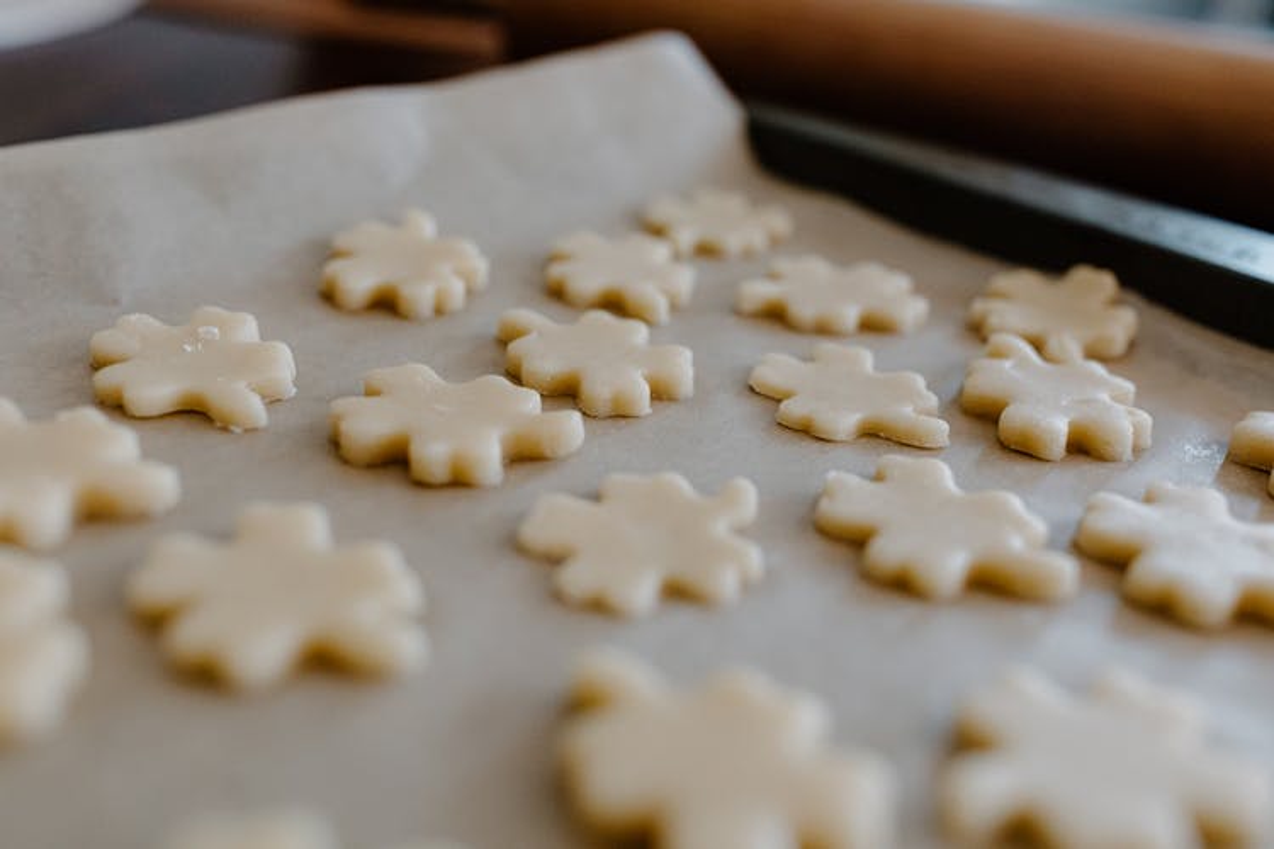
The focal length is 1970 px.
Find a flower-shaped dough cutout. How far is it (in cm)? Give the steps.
Position in the image: (281, 598)
Opposite edges: (128, 588), (423, 608)
Span in the image = √((423 - 128)² + (608 - 588)²) = 296 px
True span ≈ 5.0 cm
Depth = focal length × true span / span in the image = 1970 × 5.0 / 296 = 33.3 cm
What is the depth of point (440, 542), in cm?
36.8
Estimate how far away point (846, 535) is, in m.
0.381
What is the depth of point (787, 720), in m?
0.315
